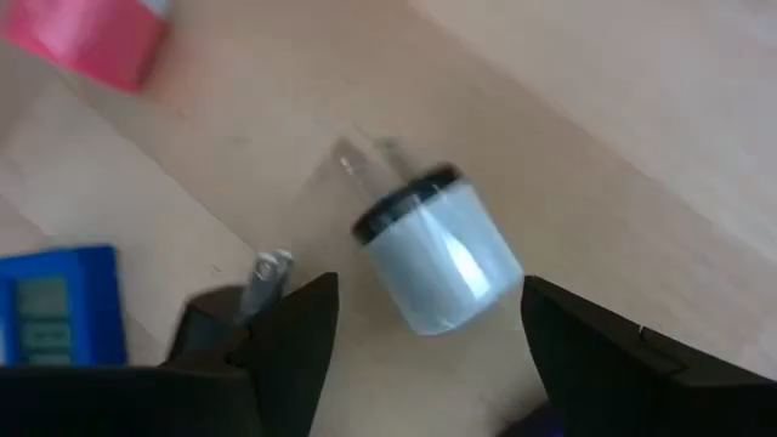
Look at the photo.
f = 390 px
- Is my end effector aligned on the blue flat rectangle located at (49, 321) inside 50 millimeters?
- no
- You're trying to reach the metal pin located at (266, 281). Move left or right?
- left
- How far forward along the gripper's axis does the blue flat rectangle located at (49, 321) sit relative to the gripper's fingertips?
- roughly 1.3 centimeters
